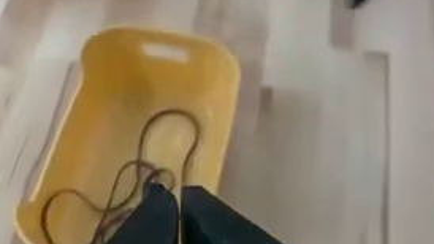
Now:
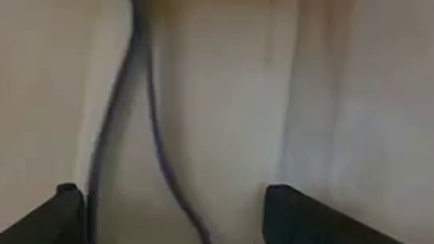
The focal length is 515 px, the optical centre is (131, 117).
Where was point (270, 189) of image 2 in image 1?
on the gripper
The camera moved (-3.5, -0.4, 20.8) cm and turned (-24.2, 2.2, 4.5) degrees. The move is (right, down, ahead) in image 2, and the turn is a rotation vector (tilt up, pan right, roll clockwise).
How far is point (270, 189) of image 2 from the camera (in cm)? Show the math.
Same point in image 1: it moves with the camera, so can't triangulate
Depth by eye ≈ 10.6 cm
